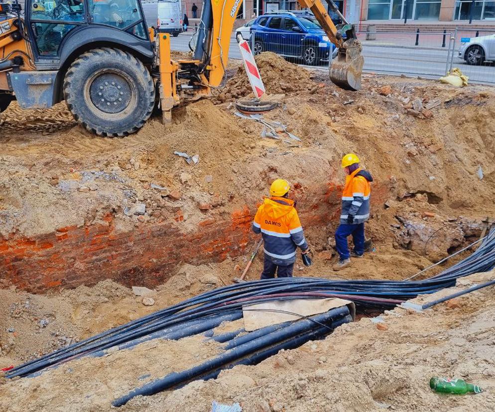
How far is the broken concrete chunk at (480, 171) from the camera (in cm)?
914.1
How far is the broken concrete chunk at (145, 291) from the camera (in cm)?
632.8
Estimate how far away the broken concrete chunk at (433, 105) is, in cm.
982.0
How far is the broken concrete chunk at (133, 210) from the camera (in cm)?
639.8
